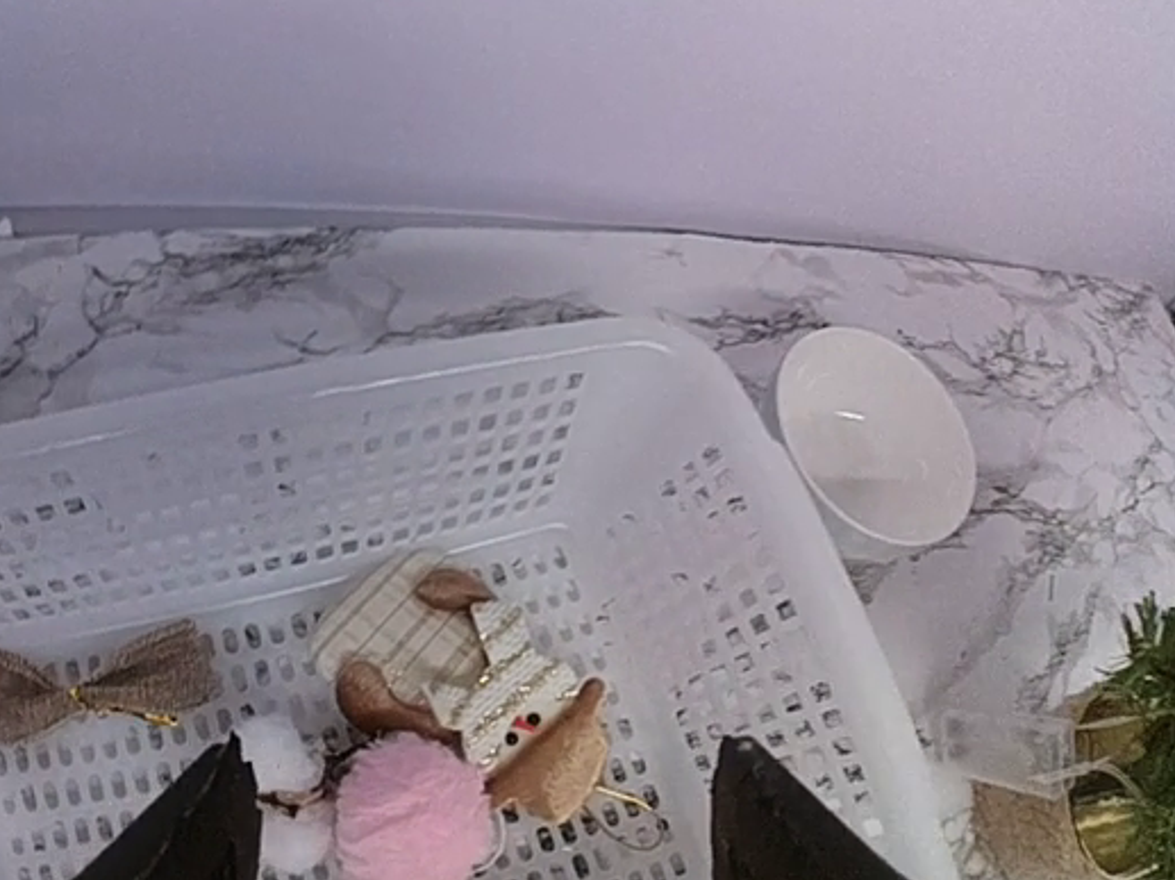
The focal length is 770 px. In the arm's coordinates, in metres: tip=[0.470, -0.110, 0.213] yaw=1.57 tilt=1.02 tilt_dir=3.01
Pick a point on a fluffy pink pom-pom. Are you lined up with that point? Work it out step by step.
Fluffy pink pom-pom: pixel (412, 812)
Where the gripper would land if lowered vertically: (390, 810)
Offset right in the image ~ 0.007 m
Offset up in the image ~ -0.001 m
Image right, in the arm's axes = (cos(yaw), sin(yaw)) = (cos(1.57), sin(1.57)) = (0.001, 1.000)
Image up, in the arm's axes = (-sin(yaw), cos(yaw)) = (-1.000, 0.001)
Move = offset right * image right + offset up * image up = 0.007 * (0.001, 1.000) + (-0.001) * (-1.000, 0.001) = (0.001, 0.007) m
Target = tip + move = (0.470, -0.110) + (0.001, 0.007) = (0.471, -0.103) m
Distance to move = sqrt(0.001**2 + 0.007**2) = 0.007 m
Lined up (within 0.02 m)? 0.007 < 0.02, so yes
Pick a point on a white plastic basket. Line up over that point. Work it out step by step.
White plastic basket: pixel (589, 462)
Where the gripper would land if lowered vertically: (390, 810)
Offset right in the image ~ 0.077 m
Offset up in the image ~ 0.135 m
Image right, in the arm's axes = (cos(yaw), sin(yaw)) = (cos(1.57), sin(1.57)) = (0.001, 1.000)
Image up, in the arm's axes = (-sin(yaw), cos(yaw)) = (-1.000, 0.001)
Move = offset right * image right + offset up * image up = 0.077 * (0.001, 1.000) + 0.135 * (-1.000, 0.001) = (-0.135, 0.077) m
Target = tip + move = (0.470, -0.110) + (-0.135, 0.077) = (0.335, -0.033) m
Distance to move = sqrt((-0.135)**2 + 0.077**2) = 0.155 m
Lined up already (within 0.02 m)? 0.155 >= 0.02, so no
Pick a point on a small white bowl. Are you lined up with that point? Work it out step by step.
Small white bowl: pixel (873, 433)
Where the gripper would land if lowered vertically: (390, 810)
Offset right in the image ~ 0.246 m
Offset up in the image ~ 0.171 m
Image right, in the arm's axes = (cos(yaw), sin(yaw)) = (cos(1.57), sin(1.57)) = (0.001, 1.000)
Image up, in the arm's axes = (-sin(yaw), cos(yaw)) = (-1.000, 0.001)
Move = offset right * image right + offset up * image up = 0.246 * (0.001, 1.000) + 0.171 * (-1.000, 0.001) = (-0.171, 0.246) m
Target = tip + move = (0.470, -0.110) + (-0.171, 0.246) = (0.299, 0.136) m
Distance to move = sqrt((-0.171)**2 + 0.246**2) = 0.300 m
Lined up (within 0.02 m)? 0.300 >= 0.02, so no
